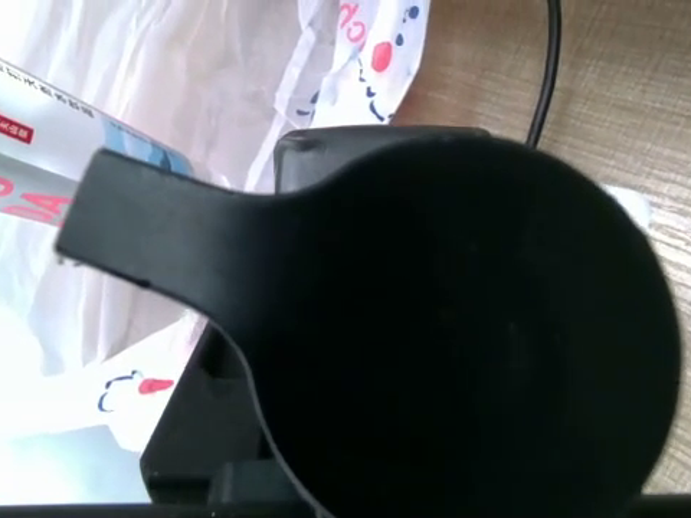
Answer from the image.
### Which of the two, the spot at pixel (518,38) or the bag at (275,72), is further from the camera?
bag at (275,72)

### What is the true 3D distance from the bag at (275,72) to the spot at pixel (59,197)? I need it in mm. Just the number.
146

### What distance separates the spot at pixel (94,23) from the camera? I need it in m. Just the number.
0.239

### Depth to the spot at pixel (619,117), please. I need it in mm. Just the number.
198

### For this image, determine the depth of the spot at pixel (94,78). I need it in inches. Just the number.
10.0

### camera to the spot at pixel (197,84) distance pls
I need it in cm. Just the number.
28.6

